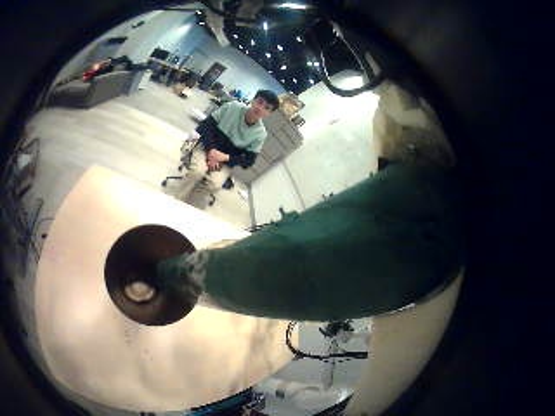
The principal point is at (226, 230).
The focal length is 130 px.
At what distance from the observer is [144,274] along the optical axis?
0.256 meters

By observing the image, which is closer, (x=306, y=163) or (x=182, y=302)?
(x=182, y=302)

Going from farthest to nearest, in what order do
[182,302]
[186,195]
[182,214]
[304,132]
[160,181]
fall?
[304,132] → [160,181] → [186,195] → [182,214] → [182,302]

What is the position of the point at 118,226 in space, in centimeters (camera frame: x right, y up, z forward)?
(-31.6, 1.3, 30.2)

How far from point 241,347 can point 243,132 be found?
1.360 meters

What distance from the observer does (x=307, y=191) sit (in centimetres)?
144.8

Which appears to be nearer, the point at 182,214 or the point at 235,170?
the point at 182,214

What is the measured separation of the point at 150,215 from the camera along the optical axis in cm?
38.3

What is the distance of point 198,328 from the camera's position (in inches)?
13.26

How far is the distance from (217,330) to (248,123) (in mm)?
1345

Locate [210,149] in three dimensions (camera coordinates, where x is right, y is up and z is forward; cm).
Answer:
(-15.6, 69.6, 99.7)

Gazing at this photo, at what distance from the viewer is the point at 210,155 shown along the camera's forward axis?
94.8 centimetres

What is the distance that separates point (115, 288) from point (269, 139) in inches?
91.62

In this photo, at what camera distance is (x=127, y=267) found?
0.180m

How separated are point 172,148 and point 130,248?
2.044 metres

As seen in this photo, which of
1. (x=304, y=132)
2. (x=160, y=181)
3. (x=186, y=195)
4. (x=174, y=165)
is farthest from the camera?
(x=304, y=132)

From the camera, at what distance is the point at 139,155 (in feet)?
3.910

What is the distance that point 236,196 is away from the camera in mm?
2153

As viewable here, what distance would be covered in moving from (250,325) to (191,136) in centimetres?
234.4

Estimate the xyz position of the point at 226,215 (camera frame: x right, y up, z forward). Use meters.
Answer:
(-0.035, 0.206, 1.769)

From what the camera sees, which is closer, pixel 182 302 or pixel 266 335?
pixel 182 302

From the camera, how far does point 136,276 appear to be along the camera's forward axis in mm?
246

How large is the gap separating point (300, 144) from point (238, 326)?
98.01 inches
